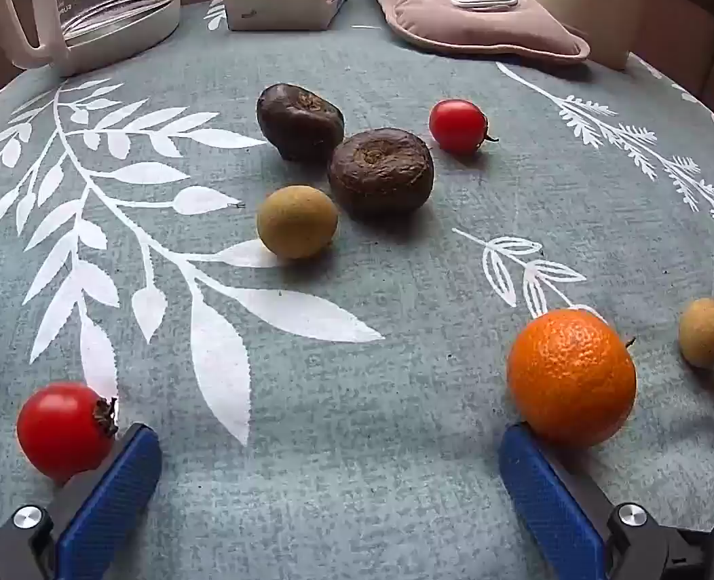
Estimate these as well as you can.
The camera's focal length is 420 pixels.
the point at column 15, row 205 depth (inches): 6.5
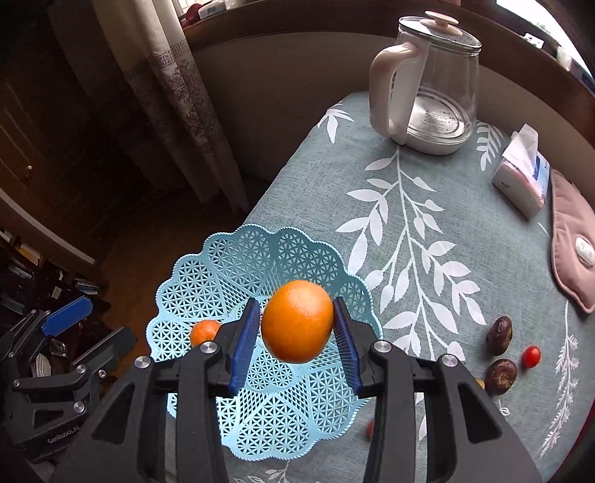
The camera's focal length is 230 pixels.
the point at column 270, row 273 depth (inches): 9.1
